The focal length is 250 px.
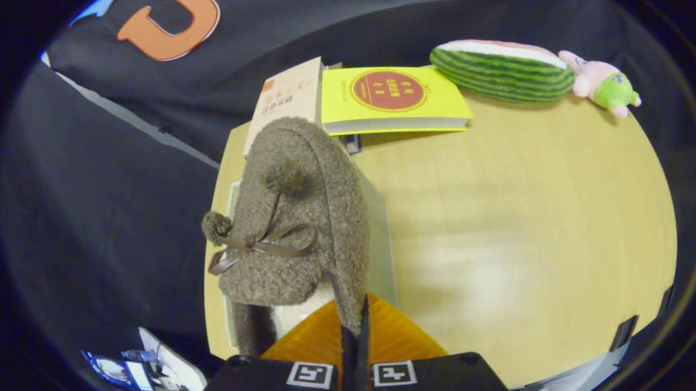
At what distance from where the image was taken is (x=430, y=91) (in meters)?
0.42

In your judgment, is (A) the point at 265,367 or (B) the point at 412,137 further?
(B) the point at 412,137

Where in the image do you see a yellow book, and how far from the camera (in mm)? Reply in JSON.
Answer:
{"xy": [394, 98], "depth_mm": 409}

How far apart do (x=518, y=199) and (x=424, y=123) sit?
21.9 centimetres

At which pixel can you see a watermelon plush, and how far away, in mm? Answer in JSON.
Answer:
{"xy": [503, 70], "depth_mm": 306}

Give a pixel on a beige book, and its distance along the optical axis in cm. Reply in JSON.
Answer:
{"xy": [287, 98], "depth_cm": 47.6}

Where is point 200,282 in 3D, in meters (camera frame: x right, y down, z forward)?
(-0.635, 0.414, 0.853)

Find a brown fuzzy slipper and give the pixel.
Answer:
(297, 228)

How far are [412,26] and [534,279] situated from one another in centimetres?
67.7

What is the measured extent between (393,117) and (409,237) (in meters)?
0.23

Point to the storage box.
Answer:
[384, 249]

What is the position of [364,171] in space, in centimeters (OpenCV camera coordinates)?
(3.3, -5.5, 47.5)

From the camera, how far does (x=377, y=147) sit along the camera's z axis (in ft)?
1.60

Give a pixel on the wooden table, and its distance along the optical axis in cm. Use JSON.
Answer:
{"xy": [526, 242], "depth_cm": 30.0}

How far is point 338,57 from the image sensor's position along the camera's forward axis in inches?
22.22

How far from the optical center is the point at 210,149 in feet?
2.92

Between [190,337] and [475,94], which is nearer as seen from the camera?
[475,94]

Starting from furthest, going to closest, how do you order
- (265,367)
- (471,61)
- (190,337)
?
(190,337) → (471,61) → (265,367)

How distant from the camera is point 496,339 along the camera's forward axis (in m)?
0.25

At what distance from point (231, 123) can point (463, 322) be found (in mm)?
921

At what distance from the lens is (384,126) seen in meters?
0.41

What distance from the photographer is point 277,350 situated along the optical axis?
81 millimetres

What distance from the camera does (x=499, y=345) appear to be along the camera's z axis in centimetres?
24.6
